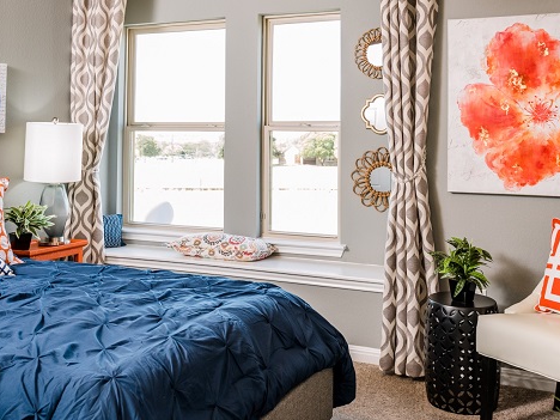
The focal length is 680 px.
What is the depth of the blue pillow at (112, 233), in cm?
468.8
